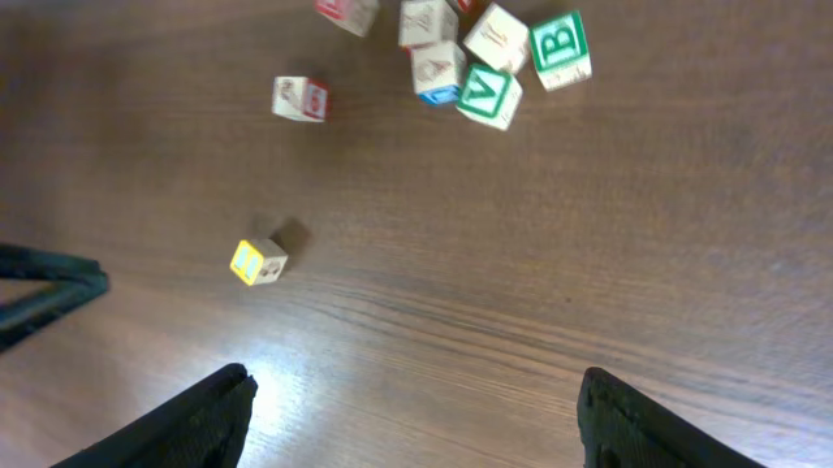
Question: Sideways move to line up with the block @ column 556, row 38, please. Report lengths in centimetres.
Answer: Right by 8.4 centimetres

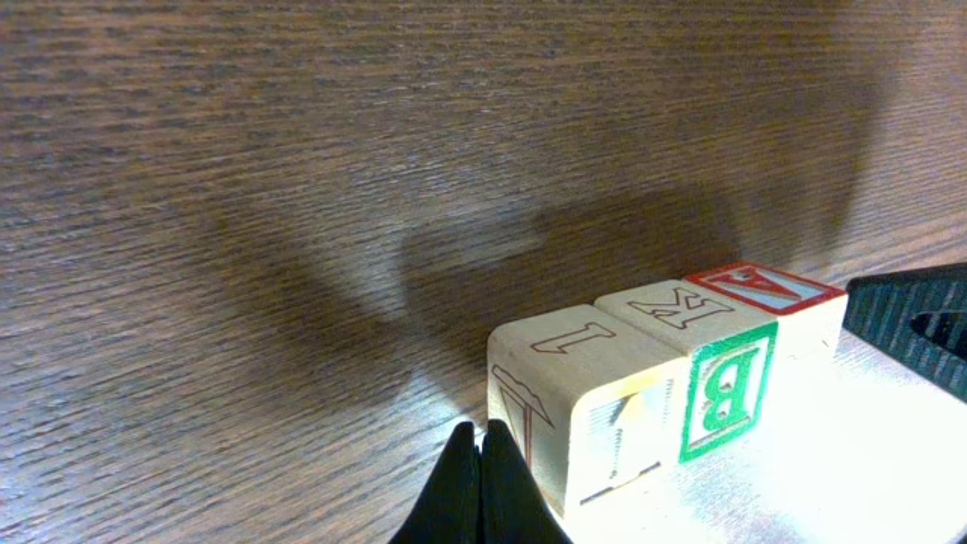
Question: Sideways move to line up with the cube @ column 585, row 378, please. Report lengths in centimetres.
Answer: Right by 1.9 centimetres

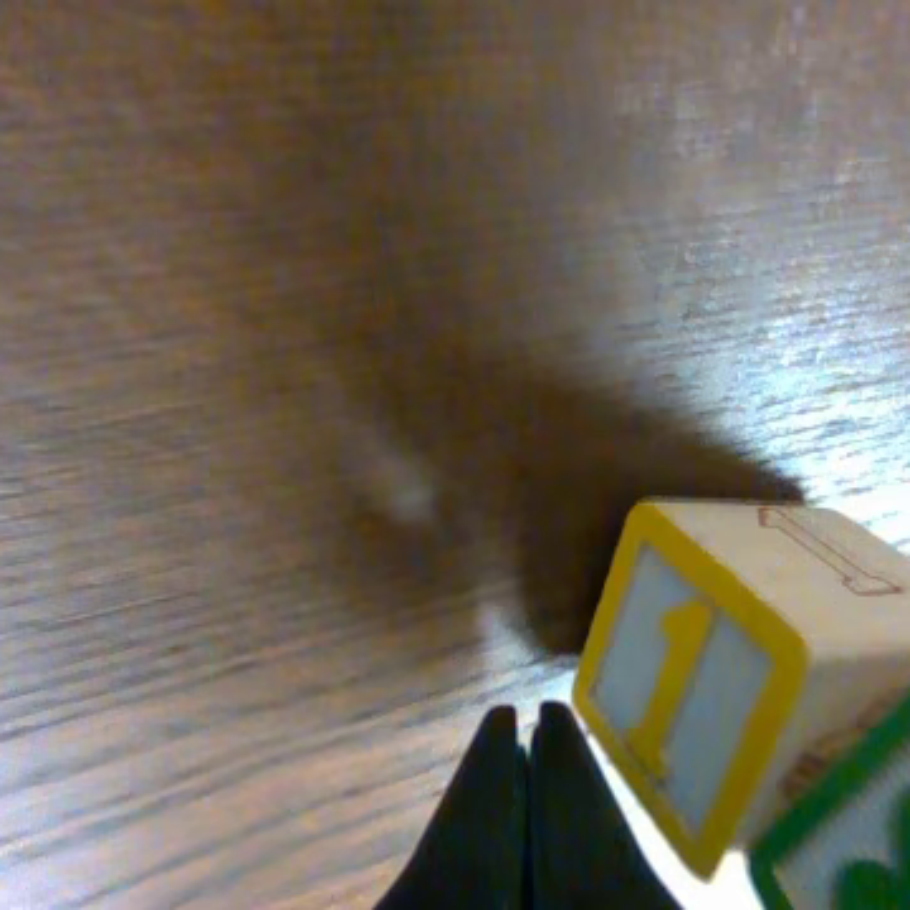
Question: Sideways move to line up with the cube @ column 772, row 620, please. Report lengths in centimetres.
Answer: Right by 2.3 centimetres

